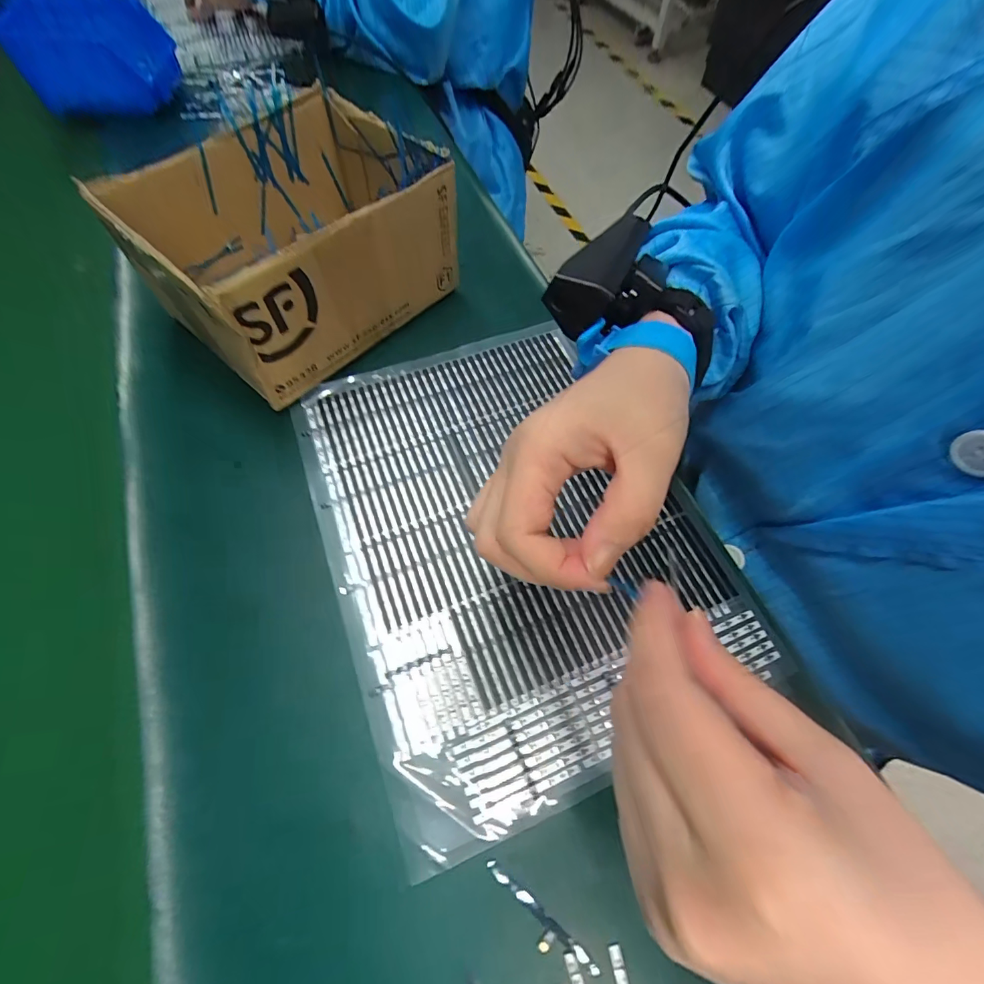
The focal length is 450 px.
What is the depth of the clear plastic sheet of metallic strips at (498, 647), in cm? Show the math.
Edge pixels: (350, 375), (584, 799)
Real size ≈ 32.8 cm
Apparent size = √((584 - 350)² + (799 - 375)²) = 484 px
Distance from the camera = focal length · real size / apparent size = 450 · 32.8 / 484 = 30.5 cm
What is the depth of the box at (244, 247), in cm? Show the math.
Edge pixels: (182, 326), (439, 147)
Real size ≈ 24.3 cm
Apparent size = √((439 - 182)² + (326 - 147)²) = 313 px
Distance from the camera = focal length · real size / apparent size = 450 · 24.3 / 313 = 34.9 cm
